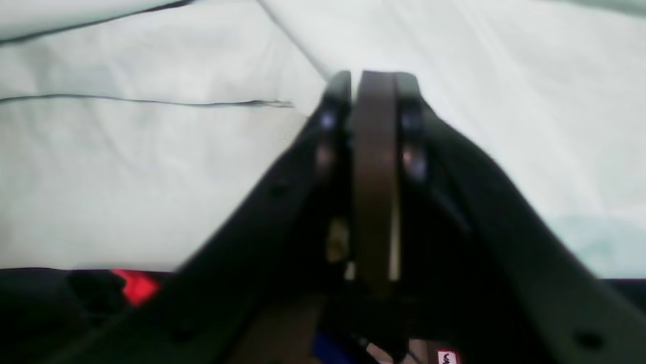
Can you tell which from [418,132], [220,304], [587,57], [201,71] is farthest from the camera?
[201,71]

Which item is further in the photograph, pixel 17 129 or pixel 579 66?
pixel 17 129

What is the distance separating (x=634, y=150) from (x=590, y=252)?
1.55 inches

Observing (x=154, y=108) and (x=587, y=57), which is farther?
(x=154, y=108)

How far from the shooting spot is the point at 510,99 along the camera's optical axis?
0.180 metres

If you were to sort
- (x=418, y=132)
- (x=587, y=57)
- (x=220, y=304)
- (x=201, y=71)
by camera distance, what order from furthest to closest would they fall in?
(x=201, y=71) > (x=587, y=57) > (x=418, y=132) > (x=220, y=304)

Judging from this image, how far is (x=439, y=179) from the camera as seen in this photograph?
3.46 inches

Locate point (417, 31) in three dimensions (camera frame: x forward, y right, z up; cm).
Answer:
(17.8, 3.3, 5.3)

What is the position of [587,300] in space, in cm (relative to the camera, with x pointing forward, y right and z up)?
(6.0, 3.2, -1.4)

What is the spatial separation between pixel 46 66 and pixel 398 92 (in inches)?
8.78

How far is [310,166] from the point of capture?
0.089 meters

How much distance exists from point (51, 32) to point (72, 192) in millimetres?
78

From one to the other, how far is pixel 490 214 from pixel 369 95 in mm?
36

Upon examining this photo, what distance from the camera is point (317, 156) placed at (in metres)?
0.090

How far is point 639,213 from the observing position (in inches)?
6.73

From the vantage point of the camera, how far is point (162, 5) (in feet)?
0.773

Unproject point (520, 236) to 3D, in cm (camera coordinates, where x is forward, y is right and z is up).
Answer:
(7.1, 2.8, -0.8)

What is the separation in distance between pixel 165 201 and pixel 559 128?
0.583ft

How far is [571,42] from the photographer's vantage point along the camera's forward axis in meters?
0.170

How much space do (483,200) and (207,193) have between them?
18.3 cm

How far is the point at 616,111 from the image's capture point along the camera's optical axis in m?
0.168

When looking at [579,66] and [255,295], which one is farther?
[579,66]

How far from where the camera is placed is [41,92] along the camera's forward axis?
270 millimetres
